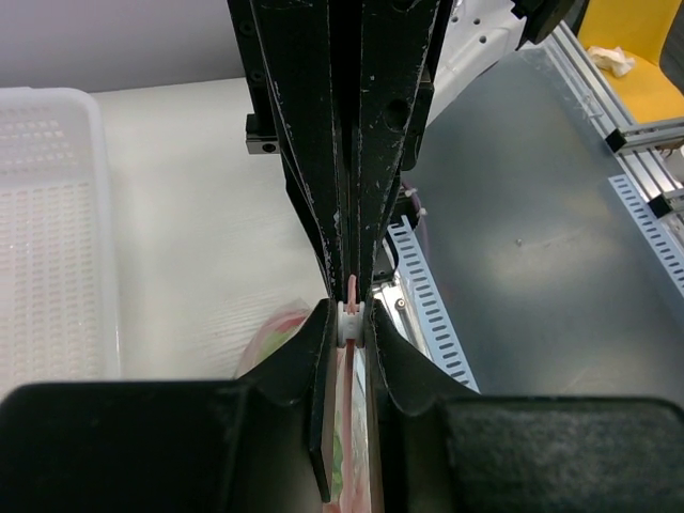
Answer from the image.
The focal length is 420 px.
Is the spot at pixel column 434, row 36 more in the foreground than the spot at pixel column 187, row 259?
Yes
Locate the small white slider and estimate the distance from the camera (centimeters).
column 351, row 317, 13.8 cm
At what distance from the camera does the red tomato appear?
No red tomato in this image
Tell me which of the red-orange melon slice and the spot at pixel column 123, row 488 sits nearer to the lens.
Not in frame
